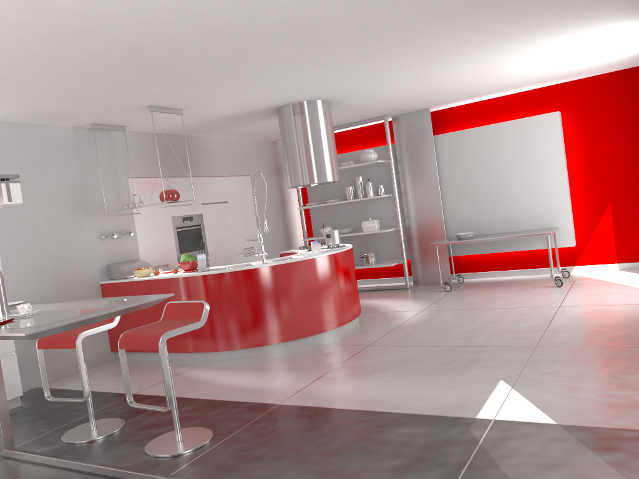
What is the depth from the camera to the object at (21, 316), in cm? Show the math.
Opposite edges: (9, 314), (39, 313)
Real size parallel to the image plane ≈ 14.6 cm
Apparent size = sqrt((39 - 9)^2 + (314 - 313)^2) = 30 px
Focal length ≈ 550 px
Distance = focal length * real size / apparent size = 550 * 14.6 / 30 = 267.7 cm
